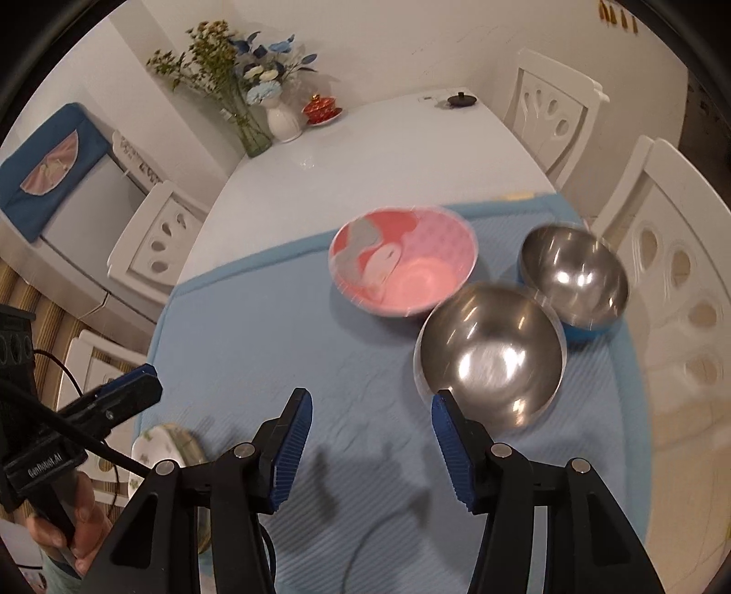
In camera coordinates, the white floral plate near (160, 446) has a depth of 29 centimeters.
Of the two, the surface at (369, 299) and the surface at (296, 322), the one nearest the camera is the surface at (369, 299).
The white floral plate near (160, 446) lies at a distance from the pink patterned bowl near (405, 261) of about 42 centimeters.
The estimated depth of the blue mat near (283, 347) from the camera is 33 centimeters.
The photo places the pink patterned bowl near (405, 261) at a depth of 33 centimeters.
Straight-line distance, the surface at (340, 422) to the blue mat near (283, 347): 12 centimeters.
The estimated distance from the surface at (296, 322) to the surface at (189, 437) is 21 centimeters.
